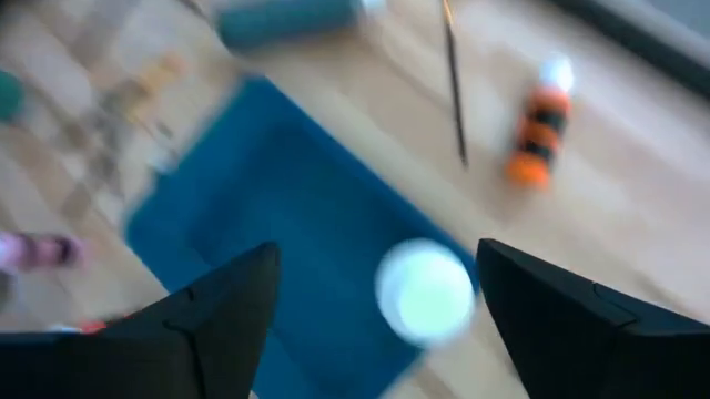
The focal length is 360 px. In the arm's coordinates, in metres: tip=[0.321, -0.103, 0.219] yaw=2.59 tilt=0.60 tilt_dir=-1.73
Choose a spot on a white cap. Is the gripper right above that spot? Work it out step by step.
White cap: at (423, 288)
Going straight down, the gripper lands at: (412, 259)
Offset right in the picture: about 0.006 m
Offset up in the picture: about -0.013 m
Picture right, in the arm's axes = (cos(yaw), sin(yaw)) = (cos(2.59), sin(2.59)) = (-0.852, 0.524)
Picture up, in the arm's axes = (-sin(yaw), cos(yaw)) = (-0.524, -0.852)
Move = offset right * picture right + offset up * picture up = 0.006 * (-0.852, 0.524) + (-0.013) * (-0.524, -0.852) = (0.002, 0.014) m
New position = tip + move = (0.321, -0.103) + (0.002, 0.014) = (0.323, -0.089) m
Length of the move = sqrt(0.002^2 + 0.014^2) = 0.014 m
Lined up (within 0.02 m)? 0.014 < 0.02, so yes
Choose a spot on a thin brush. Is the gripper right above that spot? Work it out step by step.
Thin brush: at (447, 20)
Going straight down, the gripper lands at: (412, 259)
Offset right in the picture: about 0.028 m
Offset up in the picture: about 0.230 m
Picture right, in the arm's axes = (cos(yaw), sin(yaw)) = (cos(2.59), sin(2.59)) = (-0.852, 0.524)
Picture up, in the arm's axes = (-sin(yaw), cos(yaw)) = (-0.524, -0.852)
Move = offset right * picture right + offset up * picture up = 0.028 * (-0.852, 0.524) + 0.230 * (-0.524, -0.852) = (-0.144, -0.181) m
New position = tip + move = (0.321, -0.103) + (-0.144, -0.181) = (0.177, -0.284) m
Length of the move = sqrt((-0.144)^2 + (-0.181)^2) = 0.231 m
Lined up (within 0.02 m)? 0.231 >= 0.02, so no
